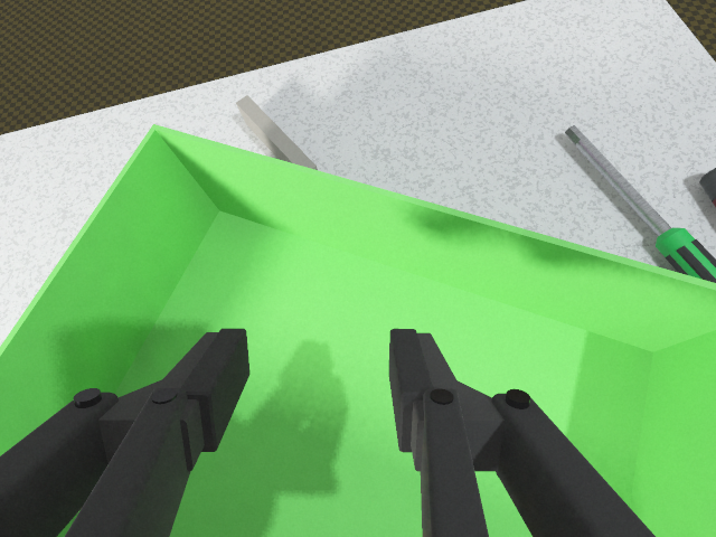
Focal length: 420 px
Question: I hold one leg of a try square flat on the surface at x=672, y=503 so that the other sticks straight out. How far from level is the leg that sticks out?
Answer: 0°.

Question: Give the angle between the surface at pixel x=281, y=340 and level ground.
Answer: 0°.

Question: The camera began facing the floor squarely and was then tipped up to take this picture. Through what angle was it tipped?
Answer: 23°.

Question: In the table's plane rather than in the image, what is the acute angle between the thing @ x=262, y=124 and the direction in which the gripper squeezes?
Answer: 51°.

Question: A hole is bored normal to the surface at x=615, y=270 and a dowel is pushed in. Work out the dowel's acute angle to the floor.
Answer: 0°.

